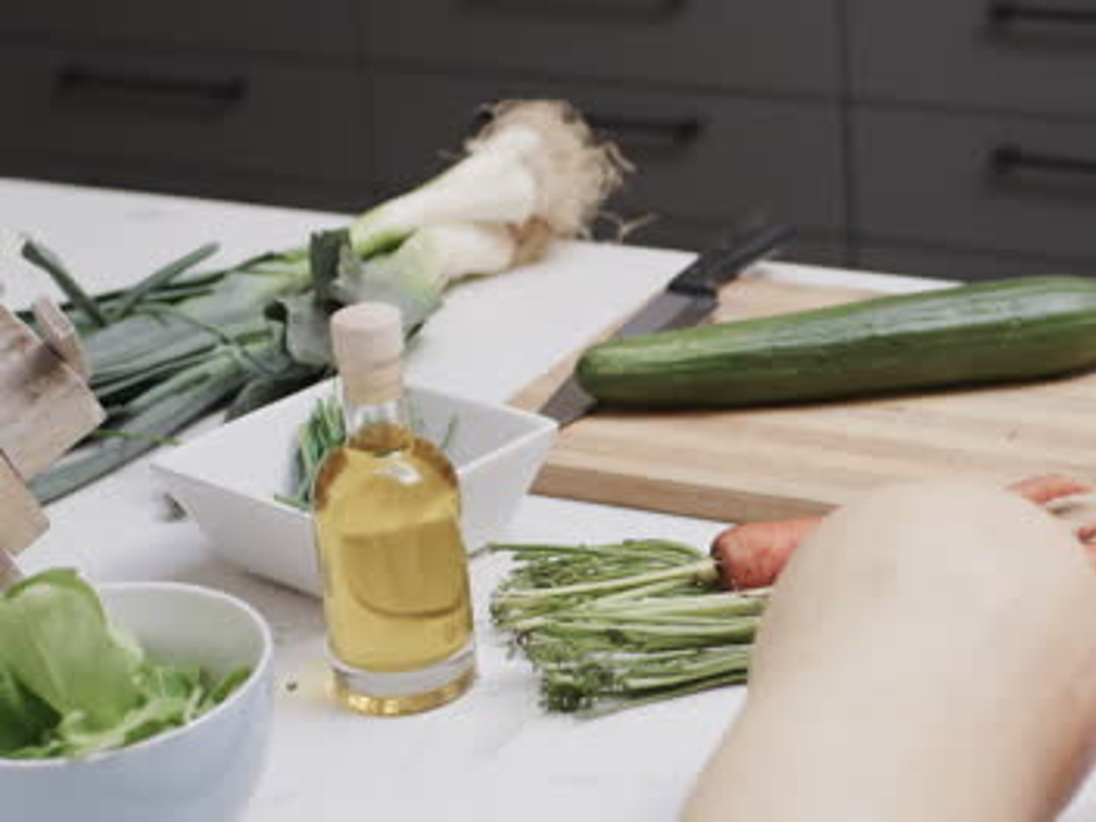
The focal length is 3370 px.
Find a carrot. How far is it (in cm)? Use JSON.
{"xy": [783, 537], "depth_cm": 150.7}
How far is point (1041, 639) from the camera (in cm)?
127.3
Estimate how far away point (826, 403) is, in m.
1.757
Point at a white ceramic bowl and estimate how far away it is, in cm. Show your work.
Position in the image: (266, 468)
Opposite edges: (179, 499), (549, 449)
Size in pixels = sqrt((549 - 179)**2 + (499 - 449)**2) = 373 px
Physical size ~ 17.4 cm
Distance = focal length * physical size / size in pixels = 3370 * 17.4 / 373 = 157.2 cm
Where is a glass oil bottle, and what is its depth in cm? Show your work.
Position in the image: (390, 537)
Opposite edges: (365, 303), (409, 711)
Size in pixels = sqrt((409 - 365)**2 + (711 - 303)**2) = 410 px
Physical size ~ 17.5 cm
Distance = focal length * physical size / size in pixels = 3370 * 17.5 / 410 = 143.8 cm
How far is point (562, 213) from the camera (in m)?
1.988
